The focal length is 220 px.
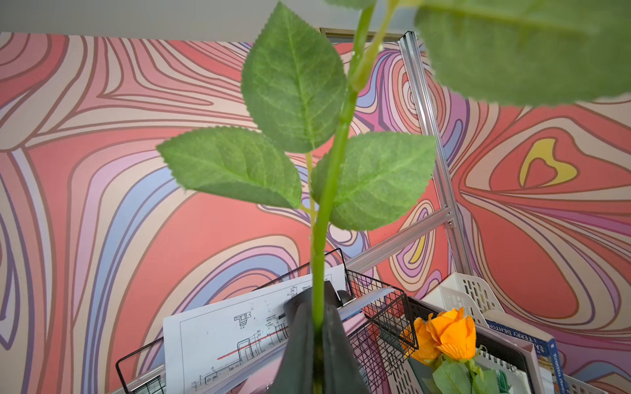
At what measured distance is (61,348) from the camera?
291 millimetres

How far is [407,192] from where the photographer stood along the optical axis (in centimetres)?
8.4

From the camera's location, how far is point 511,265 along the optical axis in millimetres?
583

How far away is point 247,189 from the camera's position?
8.5 cm

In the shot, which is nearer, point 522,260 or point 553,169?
point 553,169

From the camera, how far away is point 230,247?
401mm

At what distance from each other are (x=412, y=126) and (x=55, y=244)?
30.58 inches

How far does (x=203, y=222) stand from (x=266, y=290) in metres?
0.155

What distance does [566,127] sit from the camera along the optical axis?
437mm

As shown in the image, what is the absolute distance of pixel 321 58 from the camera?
84 mm

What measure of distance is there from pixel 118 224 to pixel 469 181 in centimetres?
78.7

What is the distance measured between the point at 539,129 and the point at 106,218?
0.816m

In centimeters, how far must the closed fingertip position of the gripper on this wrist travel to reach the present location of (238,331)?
30.6

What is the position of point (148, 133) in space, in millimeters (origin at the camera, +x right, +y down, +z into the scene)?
(-276, -94, 363)

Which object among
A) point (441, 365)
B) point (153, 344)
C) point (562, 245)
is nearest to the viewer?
point (441, 365)

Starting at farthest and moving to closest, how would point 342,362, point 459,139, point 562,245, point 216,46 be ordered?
point 459,139
point 562,245
point 216,46
point 342,362

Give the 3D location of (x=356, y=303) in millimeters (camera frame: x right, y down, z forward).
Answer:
(55, 140, 301)

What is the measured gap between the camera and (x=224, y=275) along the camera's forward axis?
0.390 metres

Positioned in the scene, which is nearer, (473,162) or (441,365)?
(441,365)

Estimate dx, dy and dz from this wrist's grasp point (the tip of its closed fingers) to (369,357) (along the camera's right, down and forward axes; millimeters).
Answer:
(123, 303, 413)

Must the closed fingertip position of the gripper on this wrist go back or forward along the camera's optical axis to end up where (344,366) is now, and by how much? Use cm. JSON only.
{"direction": "back", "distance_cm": 3.3}

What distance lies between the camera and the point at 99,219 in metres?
0.321

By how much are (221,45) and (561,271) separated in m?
0.871

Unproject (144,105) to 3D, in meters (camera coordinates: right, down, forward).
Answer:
(-0.285, -0.137, 0.365)

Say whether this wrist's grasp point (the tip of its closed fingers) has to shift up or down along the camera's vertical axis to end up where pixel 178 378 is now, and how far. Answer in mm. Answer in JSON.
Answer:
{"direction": "down", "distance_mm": 177}

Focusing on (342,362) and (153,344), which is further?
(153,344)

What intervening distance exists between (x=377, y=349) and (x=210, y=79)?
0.654 m
